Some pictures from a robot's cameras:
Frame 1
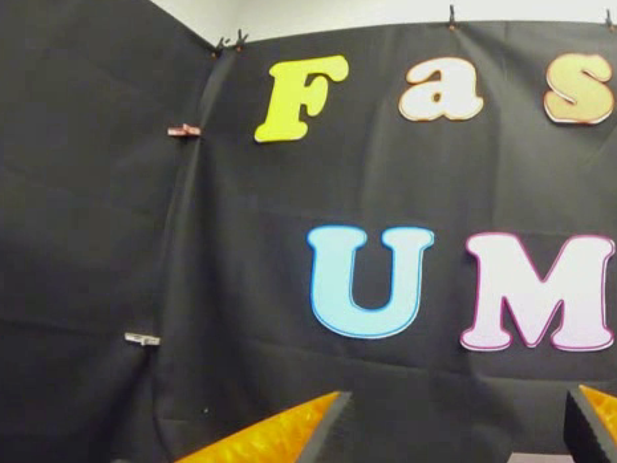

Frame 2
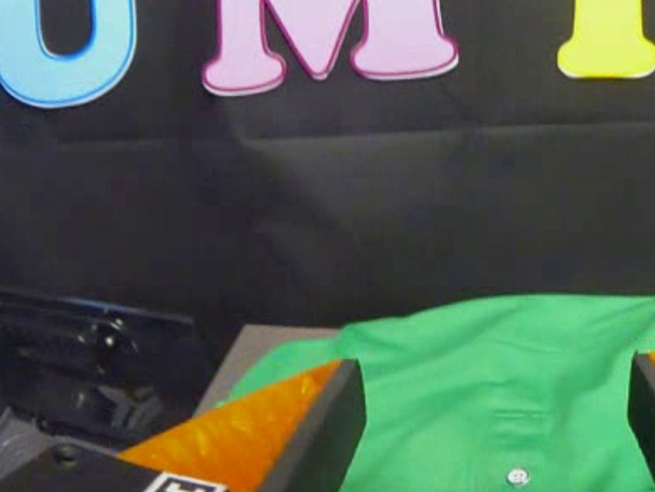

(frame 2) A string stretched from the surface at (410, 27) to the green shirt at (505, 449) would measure 62.5 cm.
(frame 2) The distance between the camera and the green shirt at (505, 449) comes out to 22.5 cm.
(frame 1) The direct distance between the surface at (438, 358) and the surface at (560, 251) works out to 40.0 cm.
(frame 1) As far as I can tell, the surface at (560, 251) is 85.6 cm from the camera.
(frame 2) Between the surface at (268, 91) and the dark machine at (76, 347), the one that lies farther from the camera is the surface at (268, 91).
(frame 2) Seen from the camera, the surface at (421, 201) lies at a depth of 77.9 cm.
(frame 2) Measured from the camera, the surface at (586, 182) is 73.6 cm away.
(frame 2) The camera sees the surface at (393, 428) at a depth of 25.0 cm.
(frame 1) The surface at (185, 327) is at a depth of 120.9 cm.
